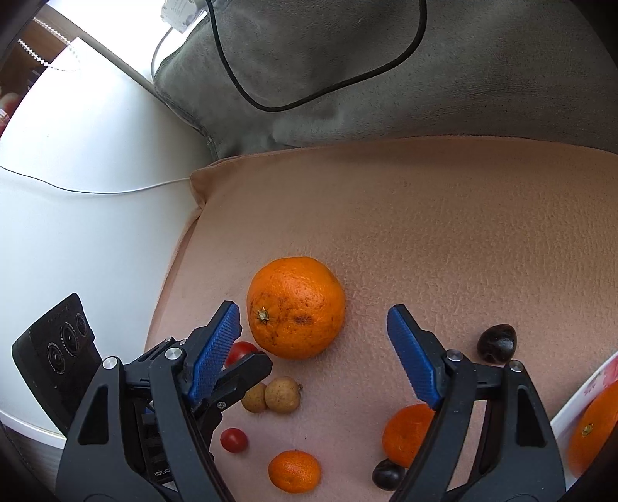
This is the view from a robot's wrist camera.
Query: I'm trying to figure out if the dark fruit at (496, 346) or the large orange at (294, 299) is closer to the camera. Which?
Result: the dark fruit
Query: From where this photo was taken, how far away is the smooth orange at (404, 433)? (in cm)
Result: 8.9 cm
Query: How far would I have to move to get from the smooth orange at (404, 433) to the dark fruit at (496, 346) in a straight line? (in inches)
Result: 2.7 in
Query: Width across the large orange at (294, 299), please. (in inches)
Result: 2.6 in
